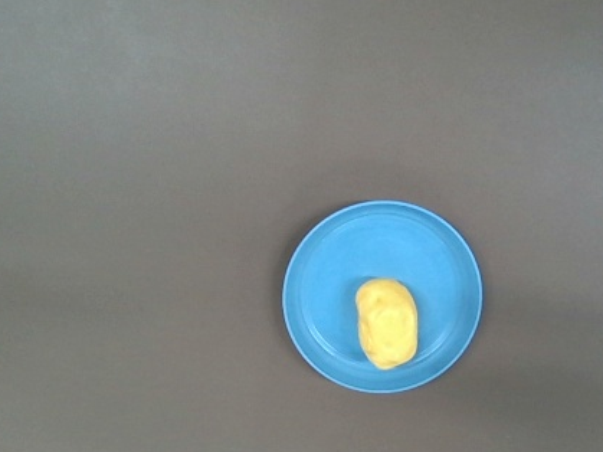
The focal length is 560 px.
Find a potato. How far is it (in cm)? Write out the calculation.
Location: (386, 321)
Opposite edges: (384, 277), (392, 368)
Size in pixels = sqrt((392 - 384)^2 + (368 - 277)^2) = 91 px
True size ≈ 8.9 cm
Depth = focal length * true size / size in pixels = 560 * 8.9 / 91 = 54.8 cm
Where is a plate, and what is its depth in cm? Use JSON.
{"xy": [320, 267], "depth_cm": 55.7}
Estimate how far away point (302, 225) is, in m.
0.56
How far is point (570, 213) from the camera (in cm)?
55.3
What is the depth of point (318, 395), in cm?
59.6
